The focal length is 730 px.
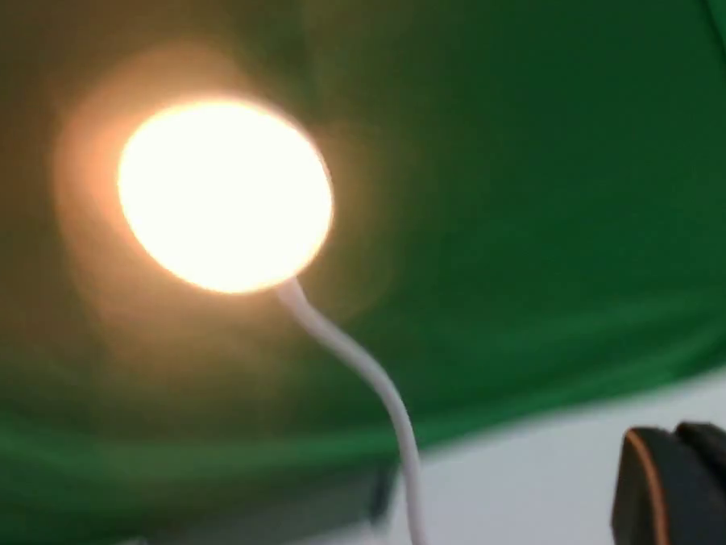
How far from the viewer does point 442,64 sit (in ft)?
1.405

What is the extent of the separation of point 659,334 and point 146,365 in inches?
13.15

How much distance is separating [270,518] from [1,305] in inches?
8.17

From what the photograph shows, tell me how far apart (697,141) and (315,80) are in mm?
242

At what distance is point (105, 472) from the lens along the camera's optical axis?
1.550 ft

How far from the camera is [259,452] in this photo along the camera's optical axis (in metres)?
0.479

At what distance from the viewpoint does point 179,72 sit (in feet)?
1.389

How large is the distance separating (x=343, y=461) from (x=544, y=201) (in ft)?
0.693

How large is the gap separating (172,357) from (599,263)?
0.917ft

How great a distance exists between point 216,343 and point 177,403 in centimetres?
4.7

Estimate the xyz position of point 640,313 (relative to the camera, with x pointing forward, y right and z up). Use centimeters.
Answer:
(47.9, 18.5, -2.7)

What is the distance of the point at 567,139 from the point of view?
44.8cm

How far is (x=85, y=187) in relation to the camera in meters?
0.434

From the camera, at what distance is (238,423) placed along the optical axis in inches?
18.80

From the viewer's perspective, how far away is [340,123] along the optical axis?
1.421 ft

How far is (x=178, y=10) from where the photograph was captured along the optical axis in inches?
16.29

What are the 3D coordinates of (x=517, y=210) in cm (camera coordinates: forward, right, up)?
(45.6, 9.7, 3.9)

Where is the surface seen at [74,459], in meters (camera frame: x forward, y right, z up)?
(0.470, -0.181, -0.118)
